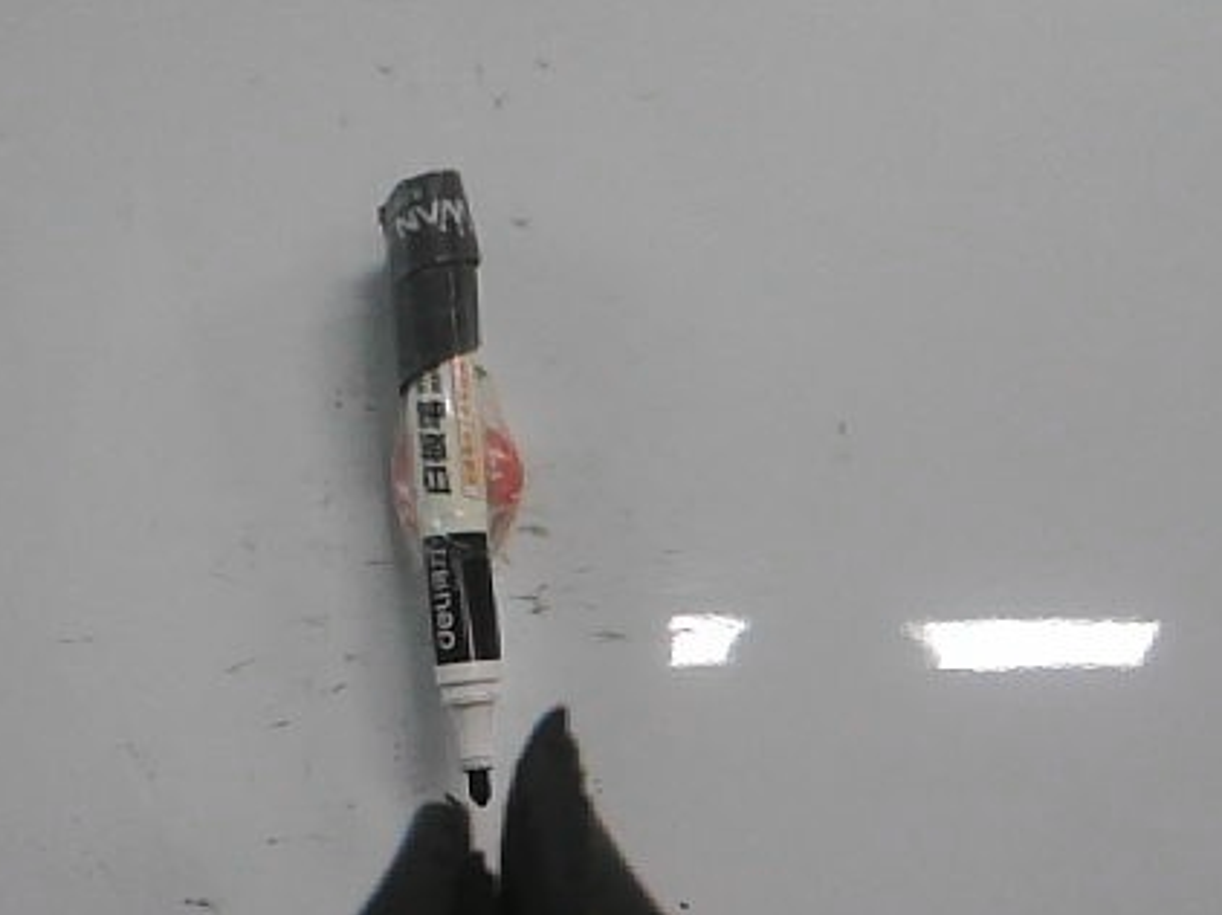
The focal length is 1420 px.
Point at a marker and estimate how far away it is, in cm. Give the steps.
Position in the image: (430, 230)
Endpoints: (423, 175), (489, 792)
Apparent size = sqrt((489 - 423)^2 + (792 - 175)^2) = 621 px
Real size: about 13.6 cm
Depth = focal length * real size / apparent size = 1420 * 13.6 / 621 = 31.1 cm
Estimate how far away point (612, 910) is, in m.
0.099
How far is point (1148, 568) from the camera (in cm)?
33.0
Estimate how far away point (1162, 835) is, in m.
0.322
